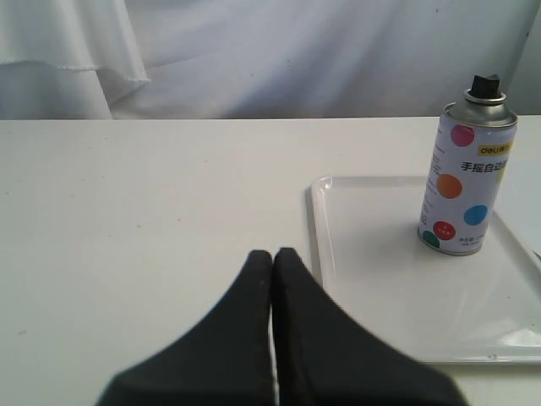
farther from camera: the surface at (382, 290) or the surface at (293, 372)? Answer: the surface at (382, 290)
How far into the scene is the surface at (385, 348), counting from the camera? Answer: 0.068 meters
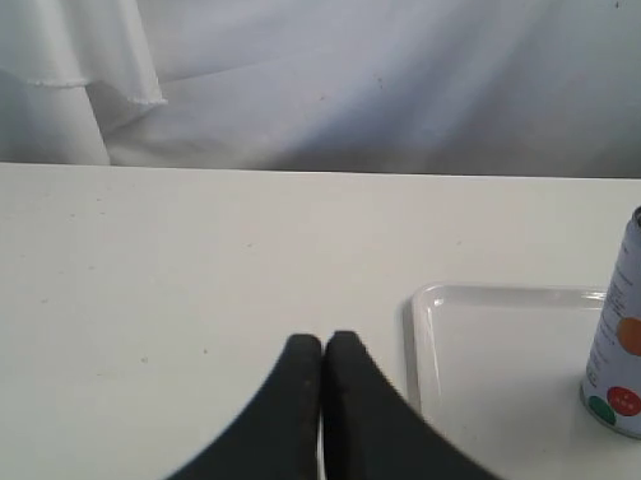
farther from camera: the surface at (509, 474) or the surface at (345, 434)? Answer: the surface at (509, 474)
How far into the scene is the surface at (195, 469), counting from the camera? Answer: 0.071 meters
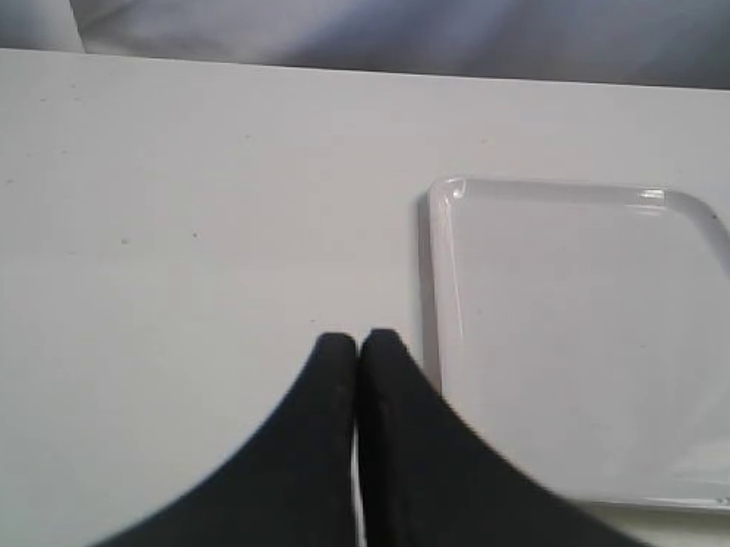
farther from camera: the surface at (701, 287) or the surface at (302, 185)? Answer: the surface at (302, 185)
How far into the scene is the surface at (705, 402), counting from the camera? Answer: 0.364 meters
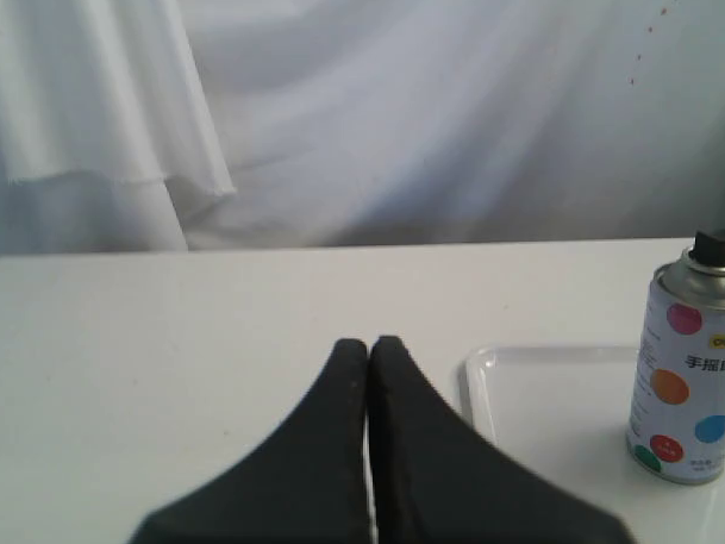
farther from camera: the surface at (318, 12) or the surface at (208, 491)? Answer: the surface at (318, 12)
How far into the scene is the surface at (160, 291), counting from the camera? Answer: 0.655 meters
